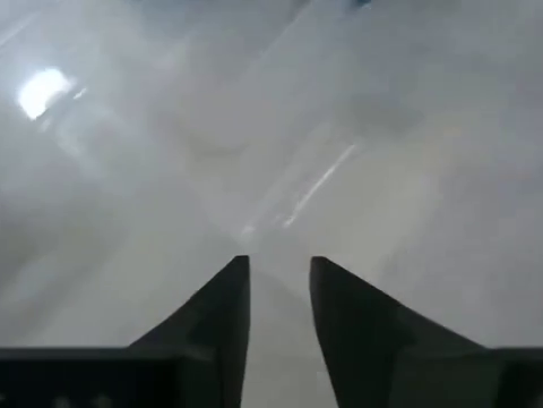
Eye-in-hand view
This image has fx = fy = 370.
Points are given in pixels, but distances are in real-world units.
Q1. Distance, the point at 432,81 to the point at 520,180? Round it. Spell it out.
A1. ten centimetres

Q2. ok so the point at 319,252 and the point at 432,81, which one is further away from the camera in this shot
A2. the point at 432,81

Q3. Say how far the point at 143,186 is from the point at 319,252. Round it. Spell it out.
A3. fifteen centimetres

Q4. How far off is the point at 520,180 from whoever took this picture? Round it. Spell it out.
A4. twenty-eight centimetres

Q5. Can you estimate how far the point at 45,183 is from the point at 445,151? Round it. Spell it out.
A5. thirty-two centimetres

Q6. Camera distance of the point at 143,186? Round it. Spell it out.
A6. twenty-eight centimetres

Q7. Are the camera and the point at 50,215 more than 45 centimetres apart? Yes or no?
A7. no

